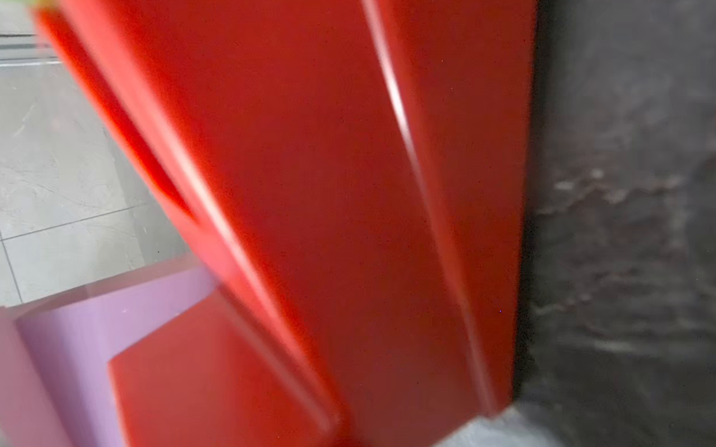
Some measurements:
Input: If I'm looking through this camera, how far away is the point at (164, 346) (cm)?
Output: Approximately 7.9 centimeters
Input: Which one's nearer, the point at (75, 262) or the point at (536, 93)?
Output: The point at (536, 93)
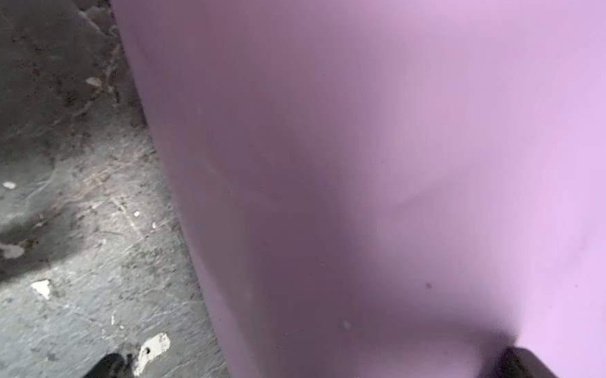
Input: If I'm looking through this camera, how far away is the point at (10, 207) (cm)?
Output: Approximately 10.5 centimeters
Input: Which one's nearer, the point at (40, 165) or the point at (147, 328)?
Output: The point at (40, 165)
